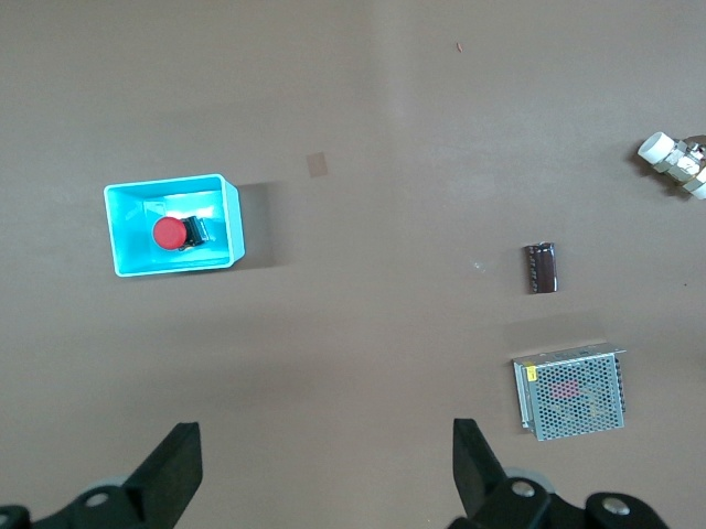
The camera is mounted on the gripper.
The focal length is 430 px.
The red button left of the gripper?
yep
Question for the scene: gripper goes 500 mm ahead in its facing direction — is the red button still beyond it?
nope
